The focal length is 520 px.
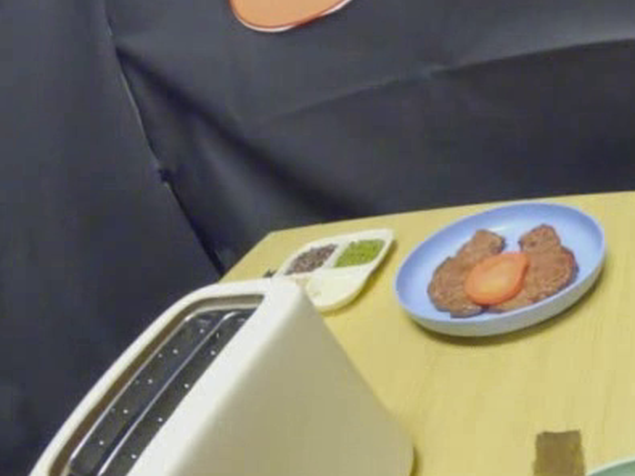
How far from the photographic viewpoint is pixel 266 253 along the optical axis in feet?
2.75

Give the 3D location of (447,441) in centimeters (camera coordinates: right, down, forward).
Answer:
(8.3, 16.3, 33.0)

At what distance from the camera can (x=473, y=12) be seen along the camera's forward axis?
652 millimetres

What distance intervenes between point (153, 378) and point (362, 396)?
0.408ft

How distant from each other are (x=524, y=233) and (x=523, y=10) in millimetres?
374

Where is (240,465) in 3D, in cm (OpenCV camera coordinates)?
(-4.3, 10.7, 20.9)

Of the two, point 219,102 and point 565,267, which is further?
point 219,102

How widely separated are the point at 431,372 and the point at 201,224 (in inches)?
29.53

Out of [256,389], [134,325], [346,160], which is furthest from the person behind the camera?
[134,325]

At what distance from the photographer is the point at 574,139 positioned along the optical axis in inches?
25.71

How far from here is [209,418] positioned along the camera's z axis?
206mm

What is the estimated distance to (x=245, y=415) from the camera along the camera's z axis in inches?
8.62

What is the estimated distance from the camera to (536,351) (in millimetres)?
375

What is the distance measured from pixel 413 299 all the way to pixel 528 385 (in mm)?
168

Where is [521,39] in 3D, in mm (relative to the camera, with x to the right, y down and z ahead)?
(245, -323, 633)

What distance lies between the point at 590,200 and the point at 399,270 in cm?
26.7

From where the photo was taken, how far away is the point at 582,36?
583mm

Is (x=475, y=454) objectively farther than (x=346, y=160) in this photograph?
No

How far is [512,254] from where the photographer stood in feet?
1.54

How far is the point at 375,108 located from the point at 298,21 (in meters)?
0.22

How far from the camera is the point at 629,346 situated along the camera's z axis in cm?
32.7

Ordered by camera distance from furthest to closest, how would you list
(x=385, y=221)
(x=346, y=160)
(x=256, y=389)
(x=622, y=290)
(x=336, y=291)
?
(x=346, y=160) > (x=385, y=221) > (x=336, y=291) > (x=622, y=290) > (x=256, y=389)

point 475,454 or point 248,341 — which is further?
point 475,454
